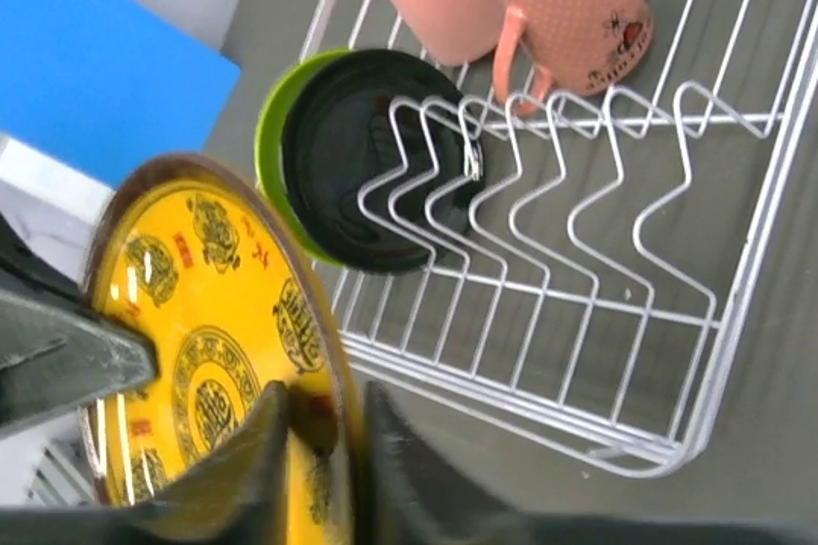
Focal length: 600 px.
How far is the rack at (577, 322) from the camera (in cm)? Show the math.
Actual span ~ 23.0 cm
Edge pixels: (392, 108), (772, 223)
Span in the image = sqrt((772 - 392)**2 + (223 - 108)**2) = 397 px
Depth = focal length * actual span / span in the image = 600 * 23.0 / 397 = 34.8 cm
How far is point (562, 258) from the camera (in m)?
0.35
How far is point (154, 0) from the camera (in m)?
0.77
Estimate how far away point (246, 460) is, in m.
0.09
